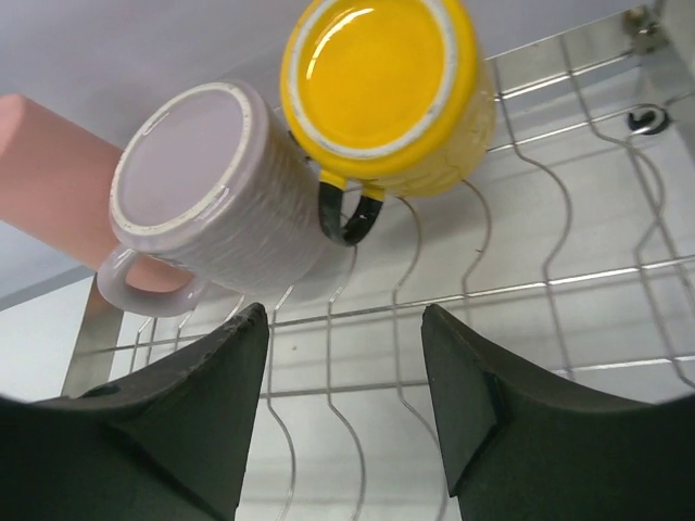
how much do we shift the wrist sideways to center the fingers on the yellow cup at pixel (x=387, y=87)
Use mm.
right by 16 millimetres

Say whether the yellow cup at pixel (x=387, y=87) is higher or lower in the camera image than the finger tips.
higher

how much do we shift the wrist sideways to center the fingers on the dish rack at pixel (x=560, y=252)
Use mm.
right by 124 millimetres

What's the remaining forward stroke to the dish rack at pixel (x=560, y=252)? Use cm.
7.8 centimetres

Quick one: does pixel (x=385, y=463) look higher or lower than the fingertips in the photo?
lower

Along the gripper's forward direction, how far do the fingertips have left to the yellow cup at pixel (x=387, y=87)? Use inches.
3.0 inches

